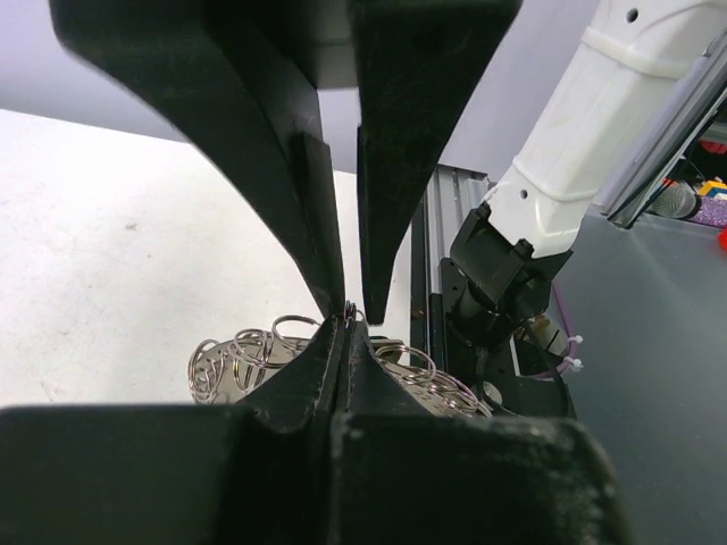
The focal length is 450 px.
Depth check: is point 679,346 in front of point 687,258 from the camera's point of view? (Y/N)
=> Y
what depth is point 617,231 at
Spell it out.
=> Sixty-five centimetres
Can you tell if point 25,239 is closer to the camera than point 651,259? (Y/N)
=> Y
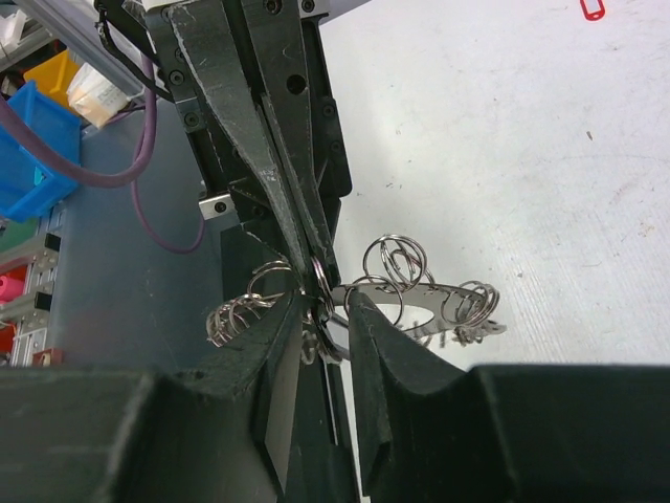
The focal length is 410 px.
Depth check: is point 128,18 in front of point 179,281 from the camera's point of view? (Y/N)
=> Y
what depth is point 545,213 at
Spell it out.
=> Forty-six centimetres
Can you tell if point 405,375 is closer to the camera than point 570,415? (Y/N)
=> N
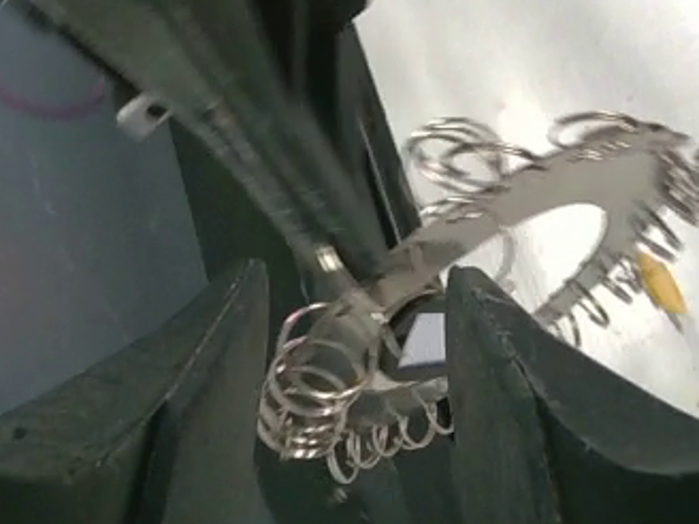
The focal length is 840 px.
Depth check: is point 209,348 in front of point 173,52 from the camera's point of view? (Y/N)
=> Y
what depth is point 644,171 at
Spell it out.
=> Twenty centimetres
Can you tell if point 691,235 is closer to the camera than point 546,488? (Y/N)
=> N
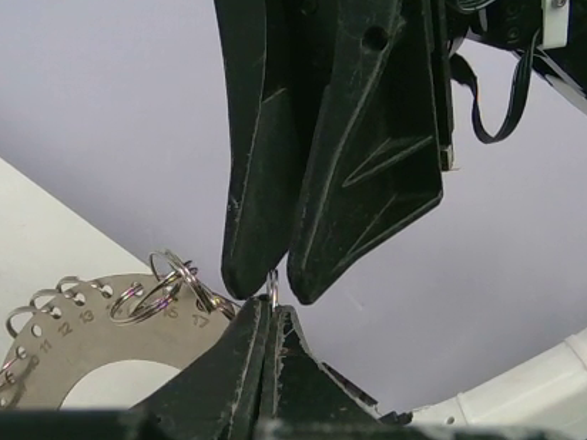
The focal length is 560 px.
Depth check: is point 299,351 in front of point 260,276 from the camera's point of view? (Y/N)
=> Y
what depth is point 346,94 at
Spell it out.
=> Seventeen centimetres
Can you tell if point 345,154 is closer to the camera than point 562,81? (Y/N)
=> Y
